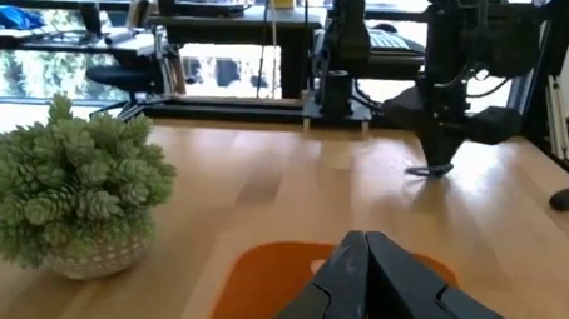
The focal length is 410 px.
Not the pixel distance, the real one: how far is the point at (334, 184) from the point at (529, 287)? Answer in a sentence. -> The distance from the point at (334, 184) to the point at (529, 287) is 260 mm.
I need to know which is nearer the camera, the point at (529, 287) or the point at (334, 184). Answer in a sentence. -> Weighing the point at (529, 287) against the point at (334, 184) for camera distance, the nearer is the point at (529, 287).
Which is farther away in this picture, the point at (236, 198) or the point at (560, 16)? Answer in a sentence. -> Seen from the camera, of the point at (236, 198) and the point at (560, 16) the further one is the point at (560, 16).
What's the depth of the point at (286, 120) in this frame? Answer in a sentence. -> The estimated depth of the point at (286, 120) from the camera is 770 mm.
